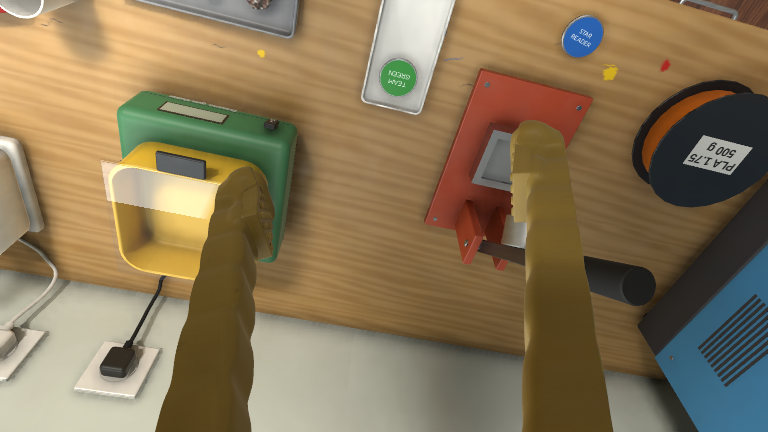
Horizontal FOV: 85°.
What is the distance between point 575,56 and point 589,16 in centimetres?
4.4

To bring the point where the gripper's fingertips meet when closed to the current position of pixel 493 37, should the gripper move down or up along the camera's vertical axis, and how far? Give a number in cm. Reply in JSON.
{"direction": "up", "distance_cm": 19.3}

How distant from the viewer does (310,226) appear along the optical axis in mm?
667

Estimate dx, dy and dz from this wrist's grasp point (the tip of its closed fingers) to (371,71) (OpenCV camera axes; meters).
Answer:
(-0.017, -0.161, 0.350)

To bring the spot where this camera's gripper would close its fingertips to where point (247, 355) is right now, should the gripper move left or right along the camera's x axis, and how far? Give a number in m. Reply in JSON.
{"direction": "left", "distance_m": 0.032}

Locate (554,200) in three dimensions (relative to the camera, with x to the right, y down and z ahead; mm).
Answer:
(46, -4, 114)

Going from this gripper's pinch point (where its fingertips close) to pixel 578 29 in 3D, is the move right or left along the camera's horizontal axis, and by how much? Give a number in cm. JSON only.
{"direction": "right", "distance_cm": 22.4}

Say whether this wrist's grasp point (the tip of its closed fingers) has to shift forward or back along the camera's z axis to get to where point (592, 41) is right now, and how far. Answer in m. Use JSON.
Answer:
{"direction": "forward", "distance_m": 0.325}

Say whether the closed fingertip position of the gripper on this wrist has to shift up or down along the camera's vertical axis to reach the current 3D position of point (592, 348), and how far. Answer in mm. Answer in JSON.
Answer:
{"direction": "down", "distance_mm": 40}

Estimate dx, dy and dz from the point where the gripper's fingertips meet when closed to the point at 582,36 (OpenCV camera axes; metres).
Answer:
(0.231, -0.192, 0.322)

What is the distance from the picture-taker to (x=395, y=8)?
0.481m

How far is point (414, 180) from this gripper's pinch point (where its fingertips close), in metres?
0.447

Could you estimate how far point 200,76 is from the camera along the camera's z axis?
53.2 cm

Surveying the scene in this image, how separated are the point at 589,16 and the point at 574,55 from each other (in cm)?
4.3

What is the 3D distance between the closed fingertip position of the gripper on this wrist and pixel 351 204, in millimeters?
472

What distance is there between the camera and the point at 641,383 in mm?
874

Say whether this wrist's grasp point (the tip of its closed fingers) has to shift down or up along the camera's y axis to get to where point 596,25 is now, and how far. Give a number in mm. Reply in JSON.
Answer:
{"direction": "up", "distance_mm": 201}

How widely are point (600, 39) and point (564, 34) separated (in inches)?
1.71

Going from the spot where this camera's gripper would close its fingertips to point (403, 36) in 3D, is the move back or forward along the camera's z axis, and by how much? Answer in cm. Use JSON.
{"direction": "forward", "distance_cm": 32.6}

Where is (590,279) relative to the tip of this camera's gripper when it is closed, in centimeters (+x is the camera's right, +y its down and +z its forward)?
(15.8, 6.7, 15.5)
